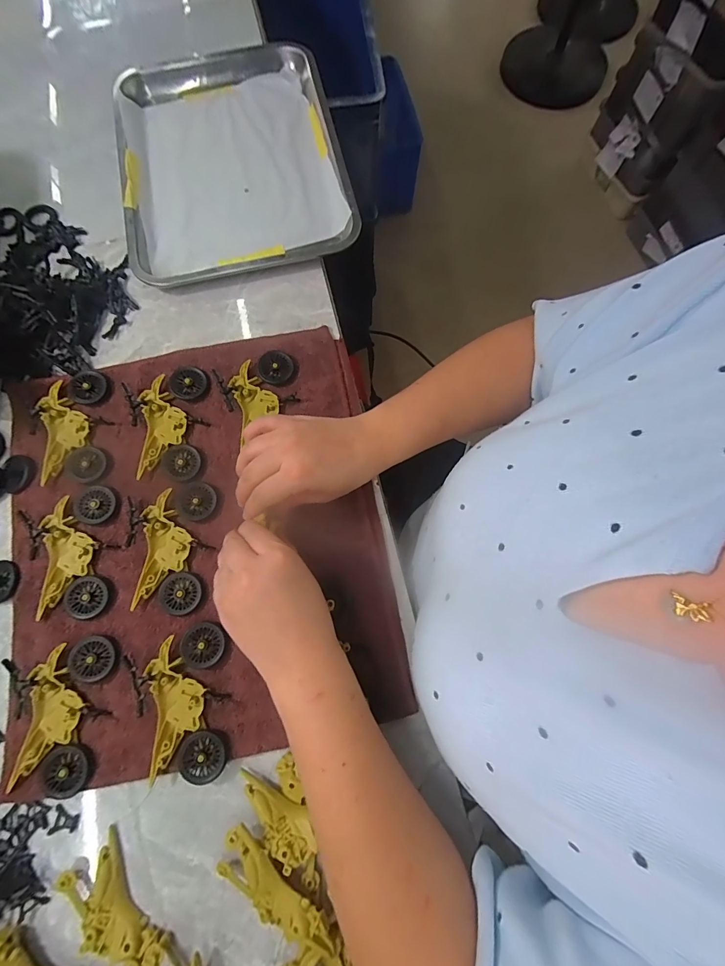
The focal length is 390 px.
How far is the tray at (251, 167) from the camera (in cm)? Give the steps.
Edges: (120, 185), (339, 143)
True span ~ 27.4 cm
Apparent span = sqrt((339 - 120)**2 + (185 - 143)**2) = 223 px
Distance = focal length * true span / apparent span = 390 * 27.4 / 223 = 47.9 cm
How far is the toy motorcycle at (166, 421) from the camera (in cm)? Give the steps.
Edges: (135, 477), (204, 421)
True span ~ 8.9 cm
Apparent span = sqrt((204 - 135)**2 + (477 - 421)**2) = 89 px
Distance = focal length * true span / apparent span = 390 * 8.9 / 89 = 39.0 cm
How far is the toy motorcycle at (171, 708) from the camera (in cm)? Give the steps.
Edges: (173, 635), (151, 783)
True span ~ 12.5 cm
Apparent span = sqrt((173 - 151)**2 + (783 - 635)**2) = 150 px
Distance = focal length * true span / apparent span = 390 * 12.5 / 150 = 32.5 cm
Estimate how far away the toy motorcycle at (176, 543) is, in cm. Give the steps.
Edges: (131, 612), (214, 548)
True span ~ 9.5 cm
Apparent span = sqrt((214 - 131)**2 + (612 - 548)**2) = 105 px
Distance = focal length * true span / apparent span = 390 * 9.5 / 105 = 35.3 cm
